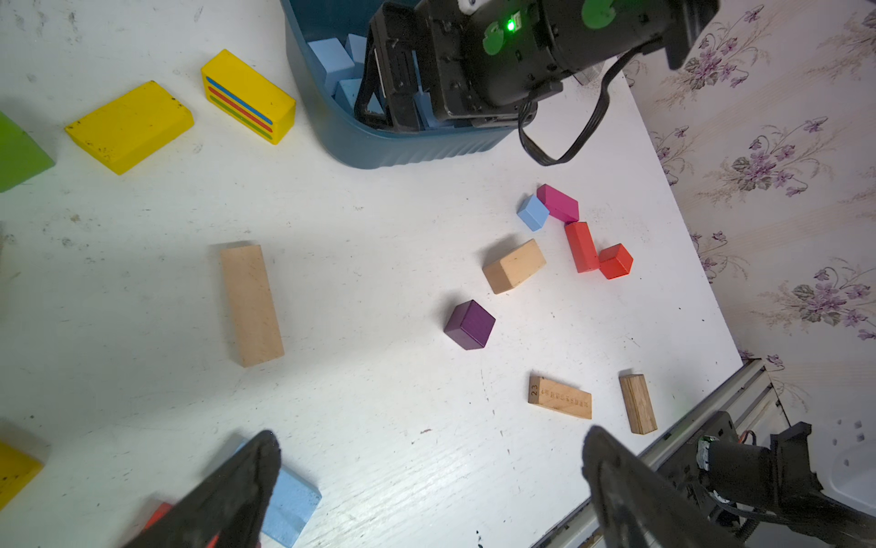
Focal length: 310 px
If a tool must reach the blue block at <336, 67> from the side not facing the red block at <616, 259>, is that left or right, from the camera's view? Left.
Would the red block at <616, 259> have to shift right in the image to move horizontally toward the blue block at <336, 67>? No.
